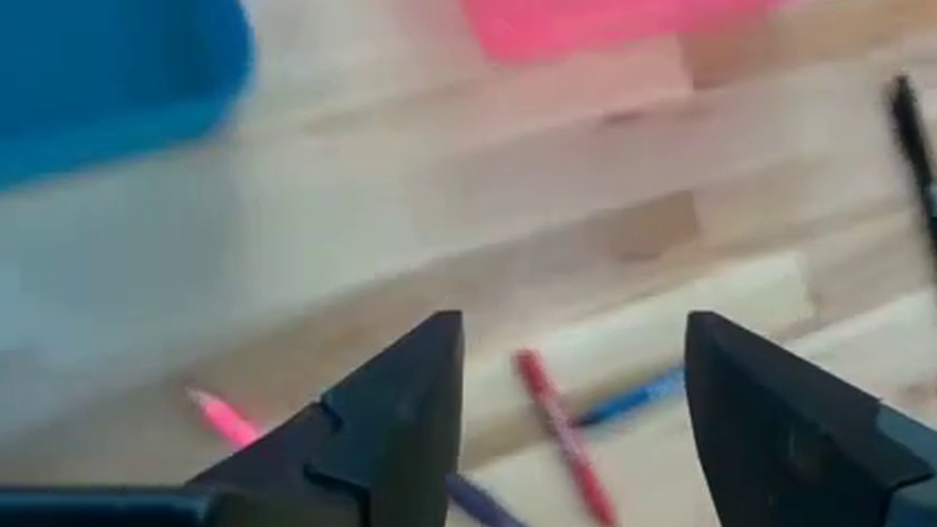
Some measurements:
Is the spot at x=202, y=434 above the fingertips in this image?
no
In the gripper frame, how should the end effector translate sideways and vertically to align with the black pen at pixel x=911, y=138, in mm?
right 205 millimetres, then down 35 millimetres
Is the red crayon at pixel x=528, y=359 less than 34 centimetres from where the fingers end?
yes
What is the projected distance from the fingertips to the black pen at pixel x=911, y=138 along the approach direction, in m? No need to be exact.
0.29 metres
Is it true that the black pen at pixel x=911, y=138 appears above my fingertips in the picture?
yes
